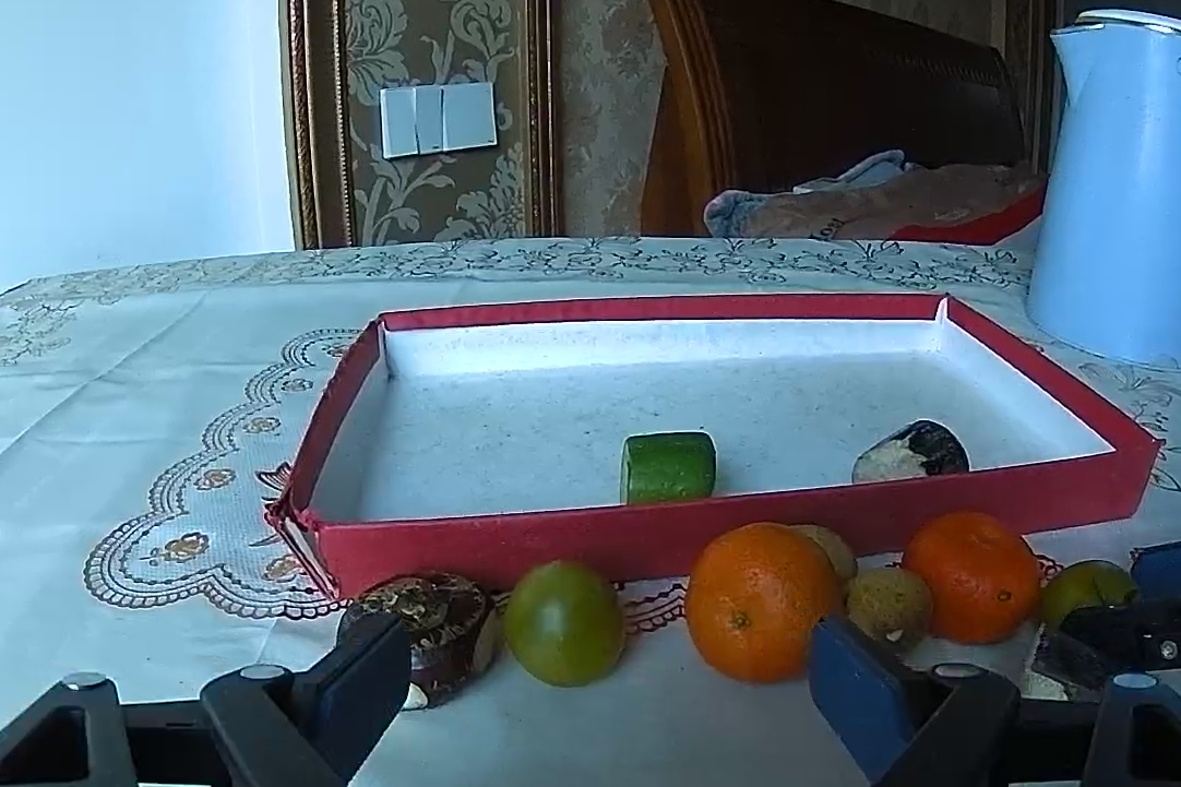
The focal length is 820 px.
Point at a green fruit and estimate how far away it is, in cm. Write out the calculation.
Pixel: (562, 613)
Opposite edges: (544, 564), (582, 684)
Span in the image = √((582 - 544)² + (684 - 564)²) = 126 px
True span ≈ 3.4 cm
Distance = focal length · true span / span in the image = 820 · 3.4 / 126 = 22.1 cm
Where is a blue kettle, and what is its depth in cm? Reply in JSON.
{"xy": [1138, 239], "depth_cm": 43.6}
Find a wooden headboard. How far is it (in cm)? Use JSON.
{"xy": [780, 86], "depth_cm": 139.7}
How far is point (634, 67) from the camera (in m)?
1.281
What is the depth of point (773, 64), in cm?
138.0
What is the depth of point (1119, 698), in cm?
8.2
